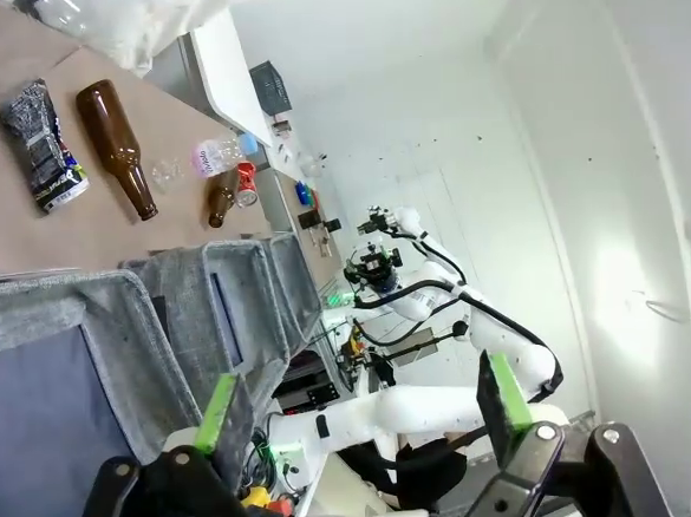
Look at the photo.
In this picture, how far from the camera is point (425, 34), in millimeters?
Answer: 3001
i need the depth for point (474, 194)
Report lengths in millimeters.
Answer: 3411
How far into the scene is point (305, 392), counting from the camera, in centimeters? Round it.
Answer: 228
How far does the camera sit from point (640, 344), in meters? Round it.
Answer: 2.59
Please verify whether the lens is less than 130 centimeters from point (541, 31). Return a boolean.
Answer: false
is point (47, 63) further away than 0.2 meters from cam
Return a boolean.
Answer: true
